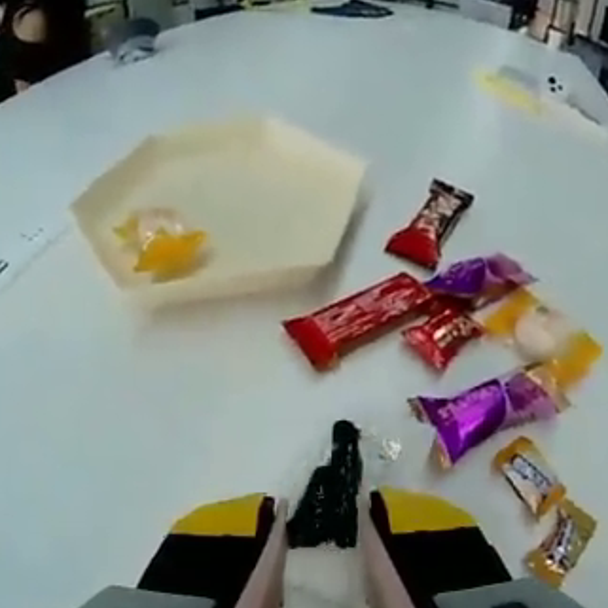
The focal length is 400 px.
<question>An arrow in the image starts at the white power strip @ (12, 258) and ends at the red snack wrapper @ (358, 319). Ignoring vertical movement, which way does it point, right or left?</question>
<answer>right</answer>
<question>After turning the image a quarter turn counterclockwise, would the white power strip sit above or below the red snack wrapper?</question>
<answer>below</answer>
